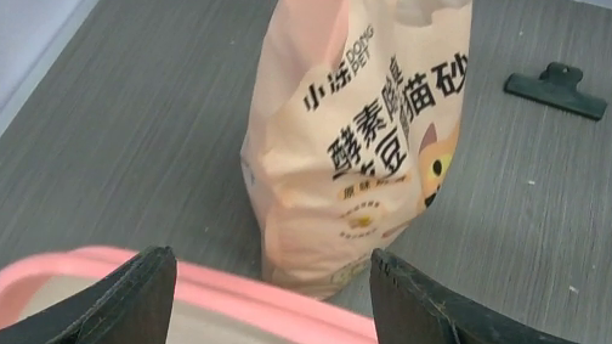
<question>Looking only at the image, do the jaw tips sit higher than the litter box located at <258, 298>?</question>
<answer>Yes</answer>
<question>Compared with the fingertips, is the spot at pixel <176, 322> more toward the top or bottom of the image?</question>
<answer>Bottom</answer>
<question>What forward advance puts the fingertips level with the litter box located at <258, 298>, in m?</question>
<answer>0.083 m</answer>
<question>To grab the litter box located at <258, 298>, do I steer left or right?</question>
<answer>Left</answer>
